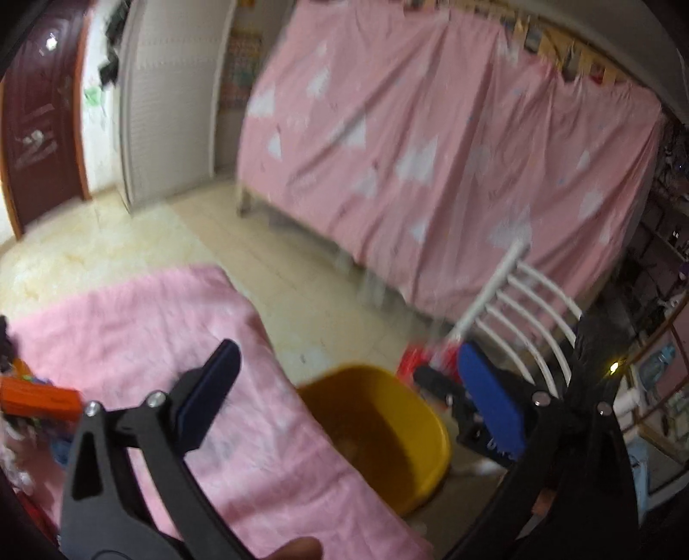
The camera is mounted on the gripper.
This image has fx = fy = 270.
1. Under 300 millimeters from the camera, the yellow bin near (388, 427)? (yes/no)
No.
2. In three-dimensional space, how far apart are the pink-covered table near (164, 328) and the spot at pixel (267, 141)?
1381 millimeters.
3. What is the distance between the camera and the pink-covered table near (164, 328)?
215 millimeters.
4. Does the gap between the lens and the spot at pixel (291, 318) exceed 2000 millimeters? (yes/no)
No.
5. Measured from the camera, is the spot at pixel (346, 358) farther than the spot at pixel (344, 410)? (yes/no)
Yes.
6. distance the spot at pixel (346, 358) and the yellow bin near (388, 427)
710 millimeters.
7. distance from camera to the spot at pixel (380, 217)?
1154 millimeters.
8. What's the camera's distance to the spot at pixel (386, 302)?
1294 millimeters.
